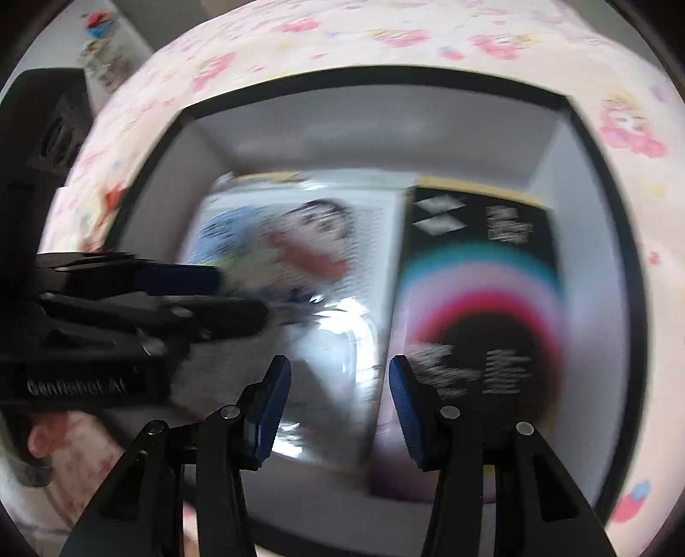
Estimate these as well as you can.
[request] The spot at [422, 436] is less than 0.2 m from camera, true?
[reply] yes
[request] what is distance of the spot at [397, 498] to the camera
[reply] about 11.4 cm
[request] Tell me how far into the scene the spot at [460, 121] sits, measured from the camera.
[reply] about 14.2 cm
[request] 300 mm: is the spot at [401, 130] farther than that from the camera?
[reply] no
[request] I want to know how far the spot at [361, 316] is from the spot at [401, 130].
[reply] about 14.1 cm
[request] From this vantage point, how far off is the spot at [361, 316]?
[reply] about 14.9 cm
